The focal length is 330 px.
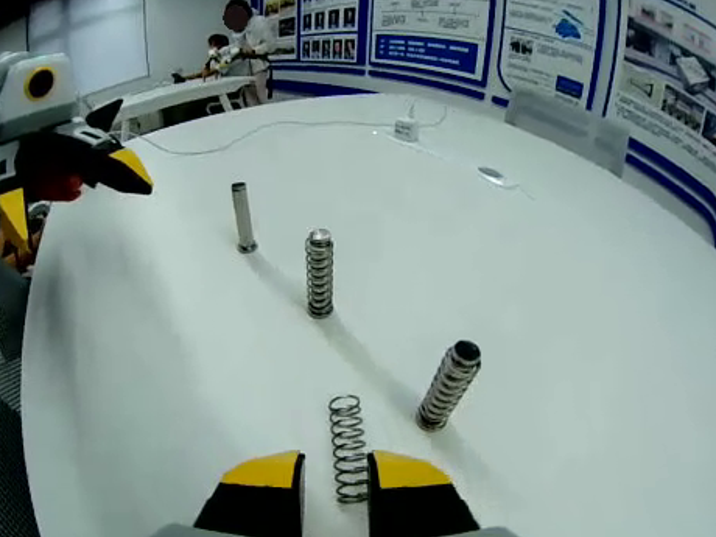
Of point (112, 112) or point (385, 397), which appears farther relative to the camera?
point (112, 112)

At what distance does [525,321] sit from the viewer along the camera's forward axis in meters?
0.215

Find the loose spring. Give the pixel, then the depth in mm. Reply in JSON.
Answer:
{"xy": [347, 439], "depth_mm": 142}

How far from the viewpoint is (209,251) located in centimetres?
25.6

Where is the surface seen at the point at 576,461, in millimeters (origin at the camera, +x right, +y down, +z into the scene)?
(125, 102, 129)

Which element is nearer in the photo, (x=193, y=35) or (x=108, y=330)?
(x=108, y=330)

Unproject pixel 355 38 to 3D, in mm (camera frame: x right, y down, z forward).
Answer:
(16, -2217, 2583)

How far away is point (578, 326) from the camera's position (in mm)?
214

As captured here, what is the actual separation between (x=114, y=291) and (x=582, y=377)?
353 millimetres

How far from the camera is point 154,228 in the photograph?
0.935 feet

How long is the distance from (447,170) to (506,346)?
0.319 m

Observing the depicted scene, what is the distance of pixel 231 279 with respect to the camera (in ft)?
0.753

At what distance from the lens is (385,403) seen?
0.159 metres

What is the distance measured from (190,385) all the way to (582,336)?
27.1cm

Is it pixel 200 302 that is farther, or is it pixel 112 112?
pixel 112 112

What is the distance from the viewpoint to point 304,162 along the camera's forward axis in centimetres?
42.9

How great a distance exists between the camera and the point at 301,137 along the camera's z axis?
53.6 cm

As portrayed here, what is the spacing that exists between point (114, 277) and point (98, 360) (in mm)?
91
